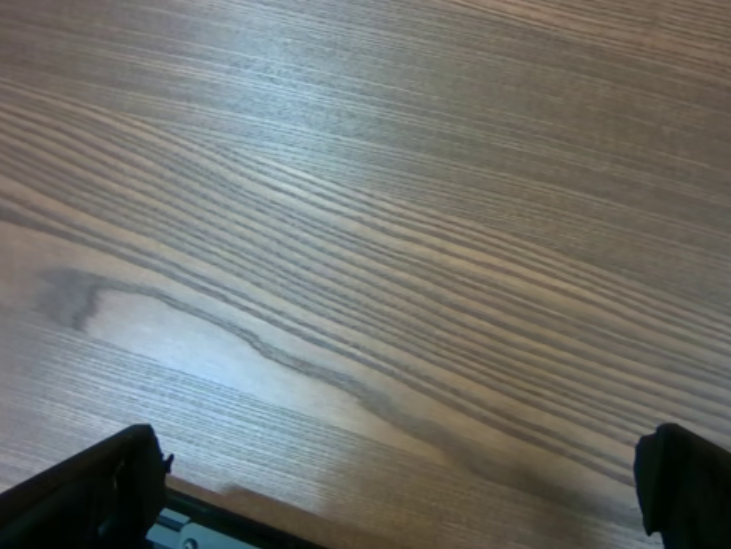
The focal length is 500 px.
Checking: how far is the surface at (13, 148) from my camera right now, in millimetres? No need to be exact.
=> ~361 millimetres
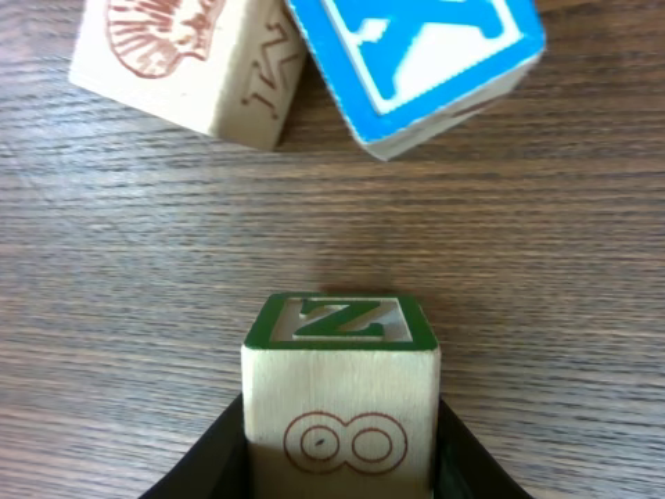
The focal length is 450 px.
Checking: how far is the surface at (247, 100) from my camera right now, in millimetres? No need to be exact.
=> ~77 millimetres
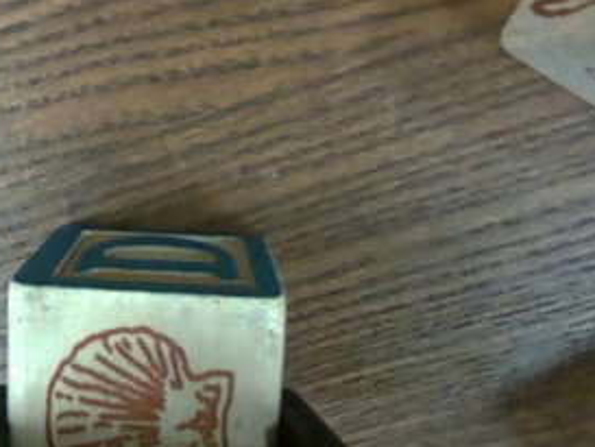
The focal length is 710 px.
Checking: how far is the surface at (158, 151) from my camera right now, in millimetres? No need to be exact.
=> ~99 millimetres
